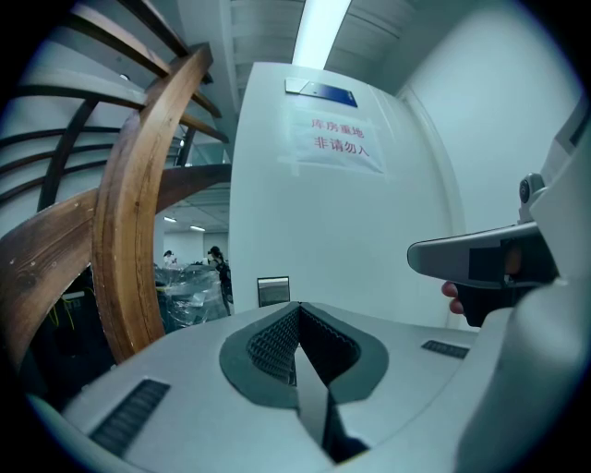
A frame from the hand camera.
Figure out the depth difference between the spot at [207, 229] and the closer lock plate near [273, 291]
Measure in meters. 2.83 metres
closer to camera: the spot at [261, 305] or the spot at [180, 214]? The spot at [261, 305]
Next: the spot at [225, 207] or the spot at [322, 313], which is closer to the camera? The spot at [322, 313]
The spot at [196, 140] farther than the spot at [308, 299] by? Measure in meters. 2.03 metres
Estimate, in the real 3D scene, the distance from the spot at [196, 140] to the lock plate near [273, 291]. Measure in meters. 3.73 metres
What is the distance between the spot at [225, 207] and the spot at [322, 313], measured point to point? Measure in meters. 3.65 metres
